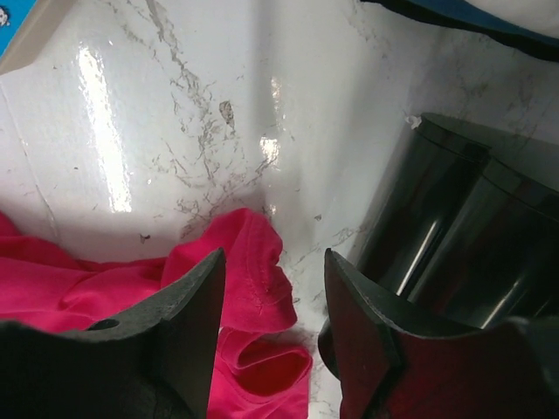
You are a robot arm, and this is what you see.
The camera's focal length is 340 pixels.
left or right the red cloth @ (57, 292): left
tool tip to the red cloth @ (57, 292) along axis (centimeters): 0.9
